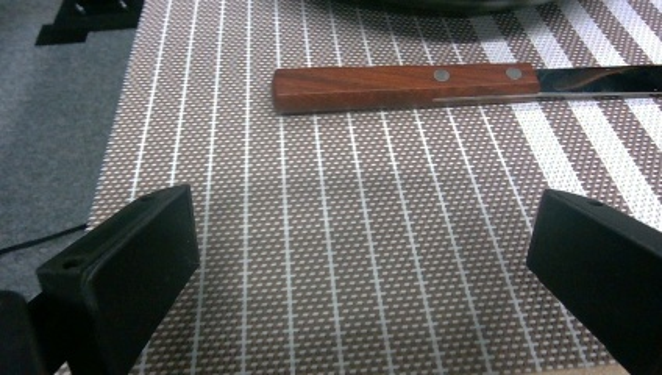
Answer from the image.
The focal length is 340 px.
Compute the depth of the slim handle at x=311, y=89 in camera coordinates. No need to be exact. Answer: Estimated at 12 cm.
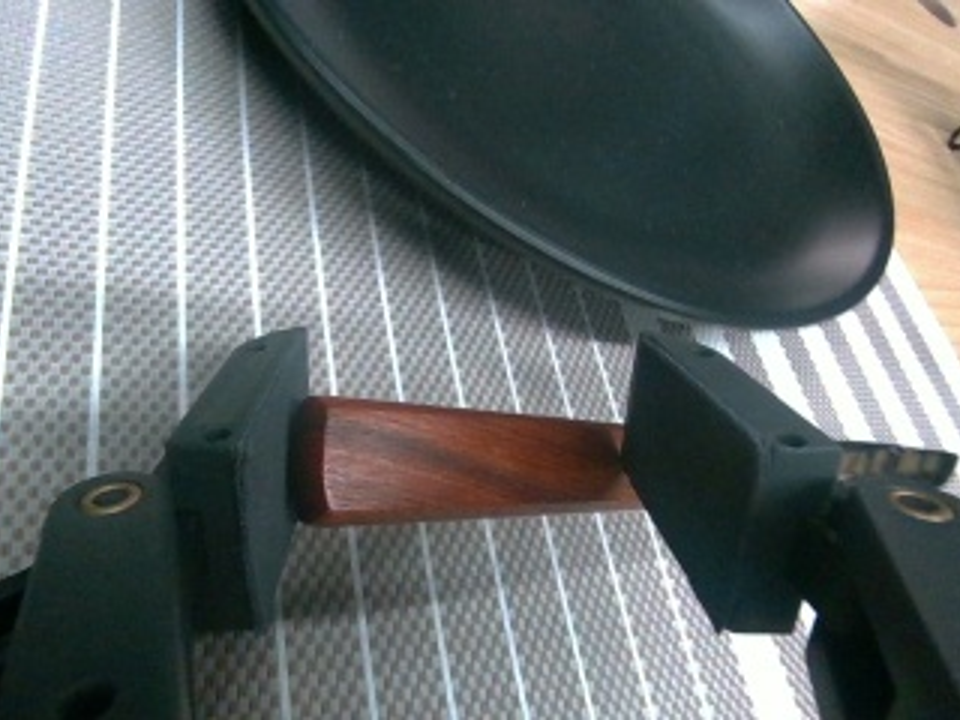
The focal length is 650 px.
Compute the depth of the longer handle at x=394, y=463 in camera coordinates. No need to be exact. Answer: Estimated at 8 cm.
